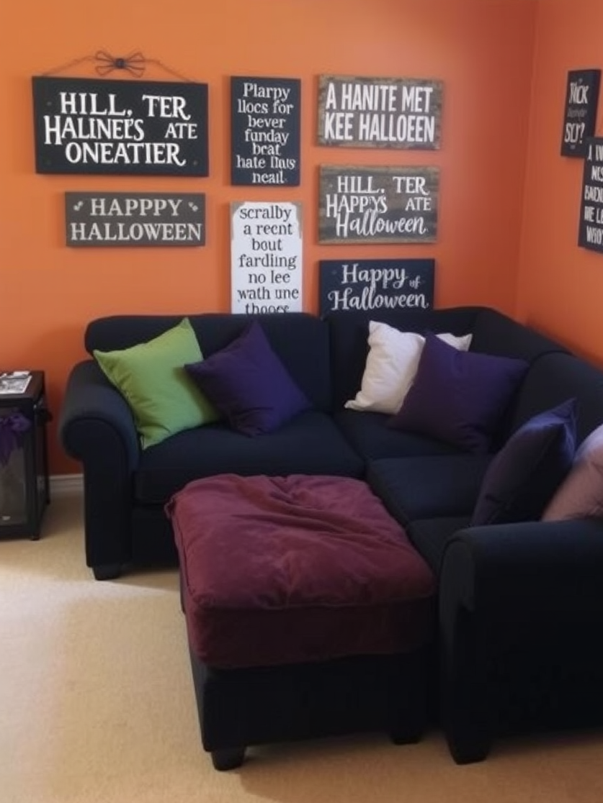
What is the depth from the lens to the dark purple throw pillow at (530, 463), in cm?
243.6
